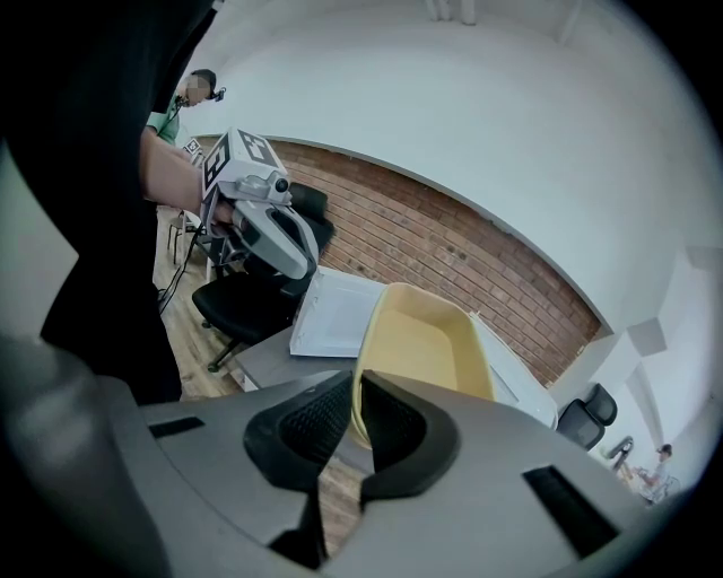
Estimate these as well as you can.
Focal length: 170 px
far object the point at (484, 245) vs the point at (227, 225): point at (484, 245)
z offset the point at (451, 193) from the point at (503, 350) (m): 0.267
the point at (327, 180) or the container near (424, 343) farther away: point at (327, 180)
